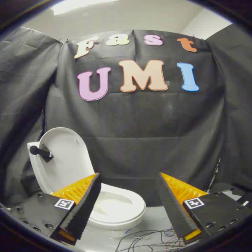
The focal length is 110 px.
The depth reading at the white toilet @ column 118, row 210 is 0.446 m.
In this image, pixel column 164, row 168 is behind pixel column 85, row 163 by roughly 0.096 m.
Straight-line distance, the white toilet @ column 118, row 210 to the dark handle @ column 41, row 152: 0.501 m.
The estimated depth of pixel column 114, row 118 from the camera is 0.777 m.
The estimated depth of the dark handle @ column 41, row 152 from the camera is 0.373 m.
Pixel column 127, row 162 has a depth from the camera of 0.751 m.
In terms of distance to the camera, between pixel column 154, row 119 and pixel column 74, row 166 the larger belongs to pixel column 154, row 119.
